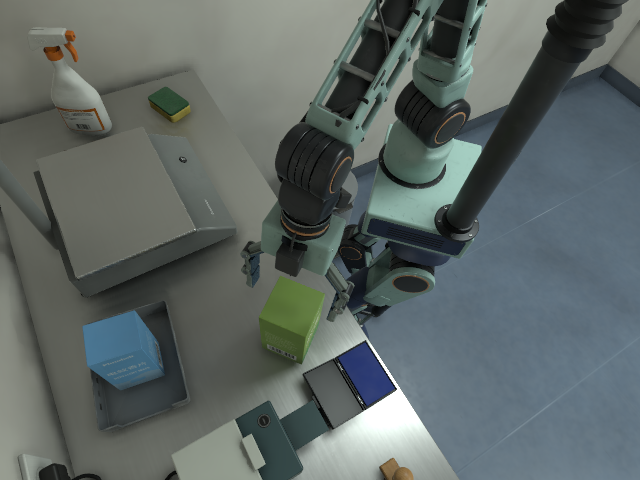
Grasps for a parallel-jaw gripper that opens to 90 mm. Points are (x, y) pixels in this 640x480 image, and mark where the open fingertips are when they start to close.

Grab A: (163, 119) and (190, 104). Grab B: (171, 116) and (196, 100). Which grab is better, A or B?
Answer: A

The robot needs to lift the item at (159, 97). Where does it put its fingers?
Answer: [[164, 121], [191, 104]]

